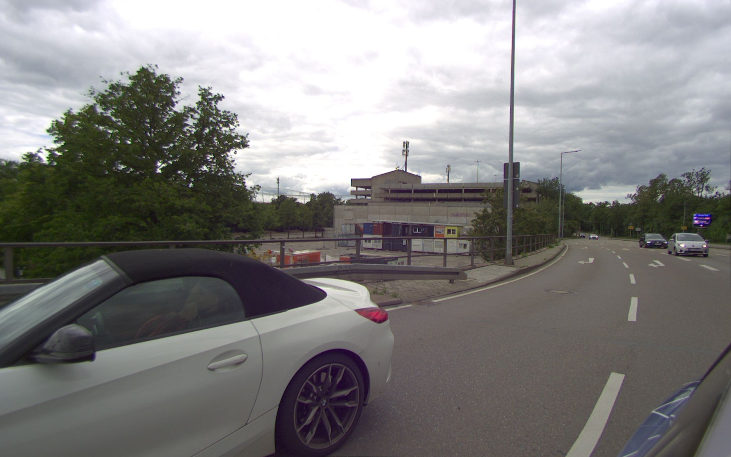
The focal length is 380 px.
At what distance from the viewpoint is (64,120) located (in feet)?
67.7

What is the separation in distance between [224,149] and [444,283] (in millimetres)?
13353

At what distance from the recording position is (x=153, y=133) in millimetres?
18281

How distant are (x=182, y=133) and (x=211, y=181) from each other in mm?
2470

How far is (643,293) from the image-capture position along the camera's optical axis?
9.08 m

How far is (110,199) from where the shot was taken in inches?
546

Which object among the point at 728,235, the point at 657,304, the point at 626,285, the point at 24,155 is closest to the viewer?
the point at 657,304

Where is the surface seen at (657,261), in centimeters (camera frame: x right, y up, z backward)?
(1476, -176, -1880)

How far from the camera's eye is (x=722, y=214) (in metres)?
66.8

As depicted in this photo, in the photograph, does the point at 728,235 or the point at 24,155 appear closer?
the point at 24,155

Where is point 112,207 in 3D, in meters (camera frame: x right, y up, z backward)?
(-9.72, 0.62, -14.78)

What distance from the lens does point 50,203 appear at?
19.2 m

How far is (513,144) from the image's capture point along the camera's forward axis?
14342 millimetres

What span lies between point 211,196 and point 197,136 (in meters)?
3.06

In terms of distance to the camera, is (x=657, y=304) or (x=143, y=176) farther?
(x=143, y=176)

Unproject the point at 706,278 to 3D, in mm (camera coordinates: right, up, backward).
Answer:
(11075, -1674, -12106)

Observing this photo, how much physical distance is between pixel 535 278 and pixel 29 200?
928 inches

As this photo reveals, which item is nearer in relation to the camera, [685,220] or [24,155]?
[24,155]

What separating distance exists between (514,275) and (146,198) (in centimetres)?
1365

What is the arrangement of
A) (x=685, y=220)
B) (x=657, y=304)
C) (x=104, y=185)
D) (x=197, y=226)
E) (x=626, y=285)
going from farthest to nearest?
(x=685, y=220)
(x=197, y=226)
(x=104, y=185)
(x=626, y=285)
(x=657, y=304)

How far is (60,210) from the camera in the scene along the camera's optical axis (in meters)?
20.0

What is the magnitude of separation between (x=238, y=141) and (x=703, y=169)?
98746 millimetres

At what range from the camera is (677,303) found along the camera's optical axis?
7.70 m
